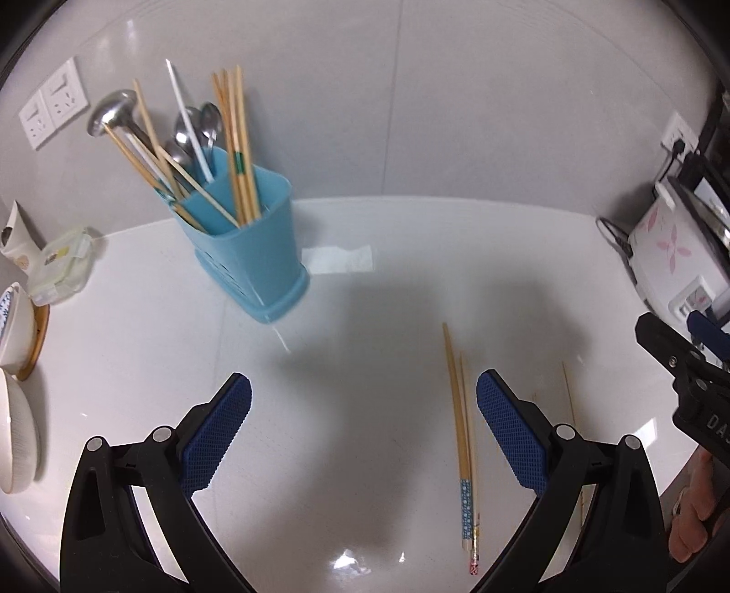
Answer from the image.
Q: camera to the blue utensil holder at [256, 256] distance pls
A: 0.204 m from the camera.
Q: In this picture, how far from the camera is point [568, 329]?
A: Looks like 0.293 m.
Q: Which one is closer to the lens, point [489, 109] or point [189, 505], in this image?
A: Point [189, 505], I think.
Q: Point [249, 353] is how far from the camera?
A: Somewhere near 0.268 m.
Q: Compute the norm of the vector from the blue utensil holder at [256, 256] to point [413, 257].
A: Around 0.196 m.
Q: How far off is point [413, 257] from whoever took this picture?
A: About 0.336 m.
